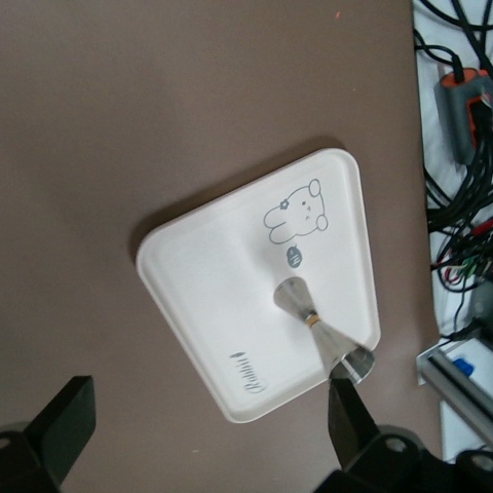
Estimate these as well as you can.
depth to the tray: 37.7 cm
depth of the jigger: 37.4 cm
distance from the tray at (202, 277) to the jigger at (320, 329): 12.1 cm
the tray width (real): 22.2 cm
